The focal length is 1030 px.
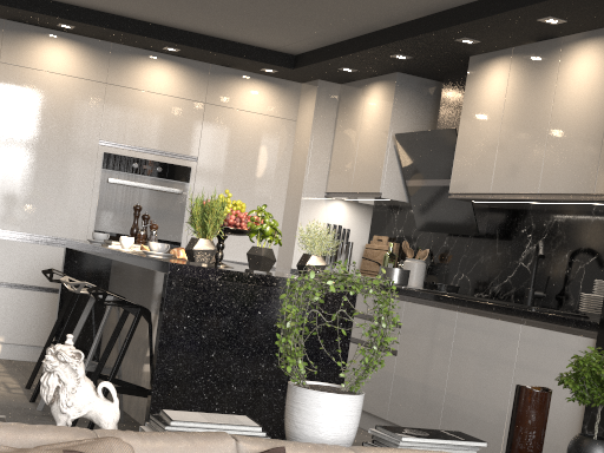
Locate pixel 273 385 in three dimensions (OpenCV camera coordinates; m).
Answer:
(-0.13, 0.71, 4.54)

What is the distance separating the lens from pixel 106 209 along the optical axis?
740cm

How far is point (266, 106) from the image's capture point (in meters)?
7.87

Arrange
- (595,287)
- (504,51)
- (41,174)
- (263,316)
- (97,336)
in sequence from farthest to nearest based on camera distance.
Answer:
(41,174)
(504,51)
(595,287)
(97,336)
(263,316)

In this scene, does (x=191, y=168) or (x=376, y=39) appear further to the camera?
(x=191, y=168)

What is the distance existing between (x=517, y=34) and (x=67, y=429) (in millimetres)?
3951

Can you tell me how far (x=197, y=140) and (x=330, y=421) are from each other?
5129 mm

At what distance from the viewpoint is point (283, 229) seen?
7.91 m

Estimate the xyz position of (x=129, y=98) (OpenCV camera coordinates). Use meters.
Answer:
(-1.23, -0.90, 7.45)

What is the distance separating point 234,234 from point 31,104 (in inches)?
114

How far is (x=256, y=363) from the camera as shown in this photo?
451 cm

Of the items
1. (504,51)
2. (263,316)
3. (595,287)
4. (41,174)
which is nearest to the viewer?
(263,316)

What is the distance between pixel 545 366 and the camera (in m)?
4.82

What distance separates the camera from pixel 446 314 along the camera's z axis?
5.67 metres

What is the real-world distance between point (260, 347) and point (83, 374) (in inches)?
79.8

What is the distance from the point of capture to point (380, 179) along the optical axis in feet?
22.9

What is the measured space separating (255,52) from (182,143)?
0.86 m

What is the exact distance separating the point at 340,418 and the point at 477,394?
8.81 ft

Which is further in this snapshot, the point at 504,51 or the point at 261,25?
the point at 261,25

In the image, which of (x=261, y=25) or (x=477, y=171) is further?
(x=261, y=25)

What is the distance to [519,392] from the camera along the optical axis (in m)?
3.10

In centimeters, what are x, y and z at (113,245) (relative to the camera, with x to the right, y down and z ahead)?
(-103, 11, 566)

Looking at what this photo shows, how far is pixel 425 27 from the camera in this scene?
580cm
